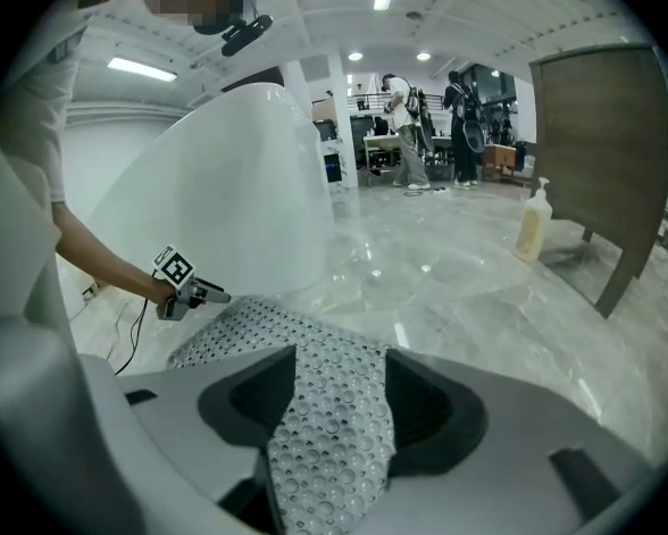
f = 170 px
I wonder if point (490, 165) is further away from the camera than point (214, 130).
Yep.

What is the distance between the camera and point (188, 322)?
Approximately 46.7 centimeters.

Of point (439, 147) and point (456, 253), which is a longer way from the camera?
Point (439, 147) is deeper.

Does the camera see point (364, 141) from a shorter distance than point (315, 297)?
Nope.

